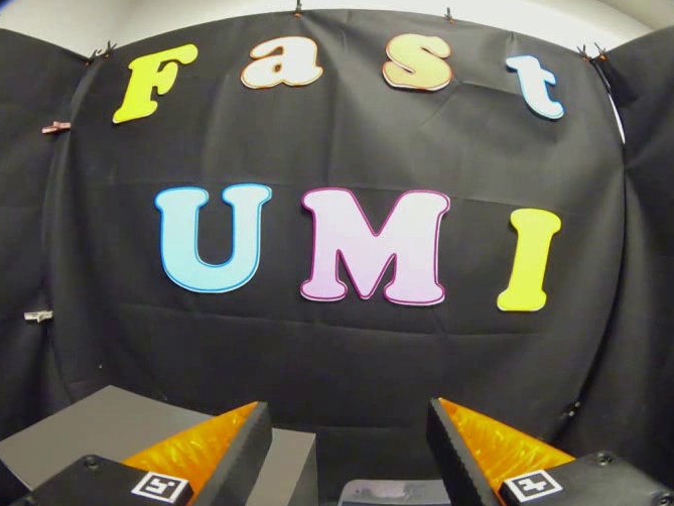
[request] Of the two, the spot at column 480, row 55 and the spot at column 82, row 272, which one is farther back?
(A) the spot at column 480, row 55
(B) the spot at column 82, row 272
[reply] (B)
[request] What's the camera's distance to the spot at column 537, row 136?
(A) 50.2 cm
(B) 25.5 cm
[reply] (A)
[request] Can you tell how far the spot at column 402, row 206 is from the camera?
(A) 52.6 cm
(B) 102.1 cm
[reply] (A)
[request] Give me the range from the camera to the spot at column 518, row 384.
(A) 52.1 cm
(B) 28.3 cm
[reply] (A)
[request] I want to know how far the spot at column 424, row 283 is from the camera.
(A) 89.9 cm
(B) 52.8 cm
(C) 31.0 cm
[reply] (B)
